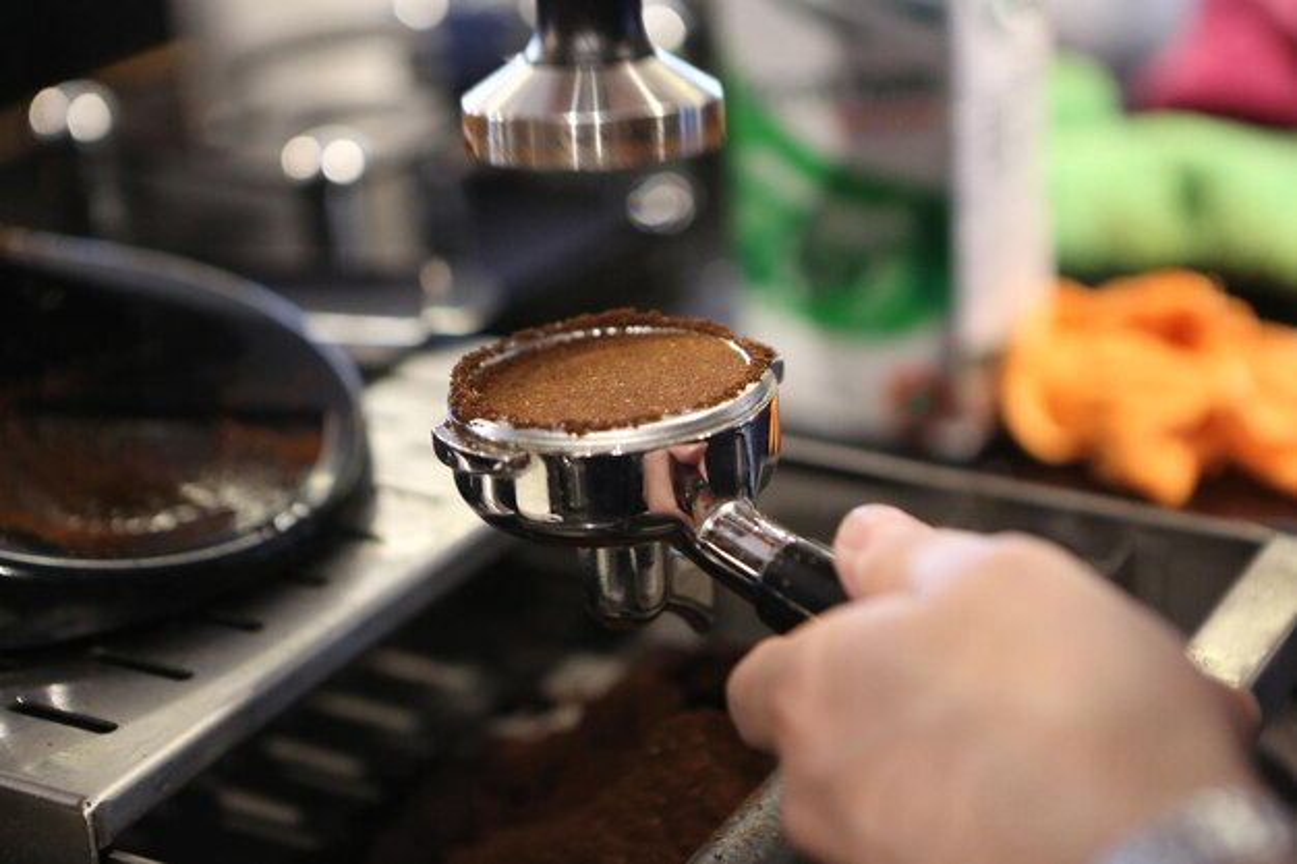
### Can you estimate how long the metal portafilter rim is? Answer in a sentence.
The actual length of the metal portafilter rim is close to 2.7 in.

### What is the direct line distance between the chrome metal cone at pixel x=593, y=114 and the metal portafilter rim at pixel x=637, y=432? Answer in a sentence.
The metal portafilter rim at pixel x=637, y=432 lies at a distance from the chrome metal cone at pixel x=593, y=114 of about 3.0 in.

